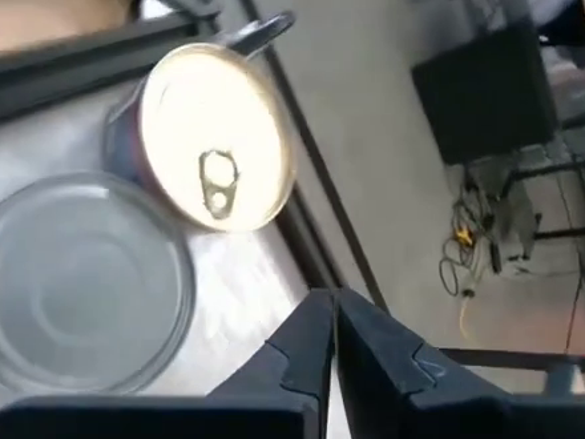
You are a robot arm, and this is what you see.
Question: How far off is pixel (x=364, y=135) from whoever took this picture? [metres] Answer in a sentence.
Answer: Along the camera's viewing axis, pixel (x=364, y=135) is 1.95 metres out.

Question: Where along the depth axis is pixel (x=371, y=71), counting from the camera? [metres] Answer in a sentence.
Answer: Relative to the camera, pixel (x=371, y=71) sits at a depth of 2.08 metres.

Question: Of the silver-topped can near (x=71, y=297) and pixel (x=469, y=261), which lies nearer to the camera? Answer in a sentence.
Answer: Of the silver-topped can near (x=71, y=297) and pixel (x=469, y=261), the lower depth value goes to the silver-topped can near (x=71, y=297).

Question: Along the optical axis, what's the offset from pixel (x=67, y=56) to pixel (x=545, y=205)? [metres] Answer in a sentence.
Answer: Pixel (x=545, y=205) is more remote from the camera than pixel (x=67, y=56) by 3.30 metres.

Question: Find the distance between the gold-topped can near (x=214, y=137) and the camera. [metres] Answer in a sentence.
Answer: Along the camera's viewing axis, the gold-topped can near (x=214, y=137) is 0.19 metres out.

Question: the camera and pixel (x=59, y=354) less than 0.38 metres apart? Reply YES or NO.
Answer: YES.

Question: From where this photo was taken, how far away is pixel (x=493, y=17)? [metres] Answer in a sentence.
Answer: From where the picture was taken, pixel (x=493, y=17) is about 2.57 metres away.

